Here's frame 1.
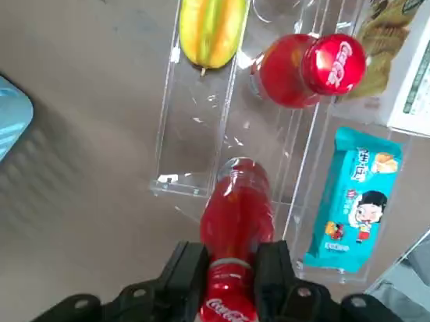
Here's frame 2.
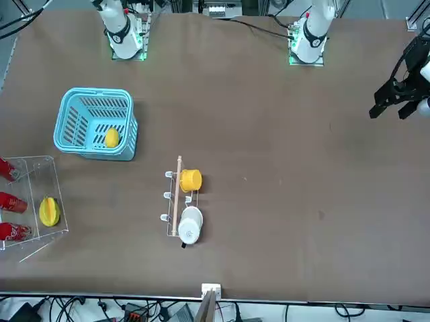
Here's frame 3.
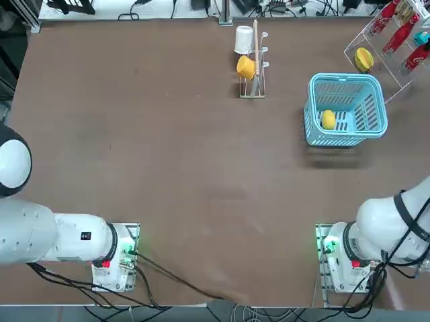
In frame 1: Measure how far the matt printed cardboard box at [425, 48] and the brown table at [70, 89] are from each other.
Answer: About 382 mm
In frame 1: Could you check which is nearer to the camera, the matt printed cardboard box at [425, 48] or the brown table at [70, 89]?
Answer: The matt printed cardboard box
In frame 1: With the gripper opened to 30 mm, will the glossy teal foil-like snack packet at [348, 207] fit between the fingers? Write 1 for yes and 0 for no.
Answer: 0
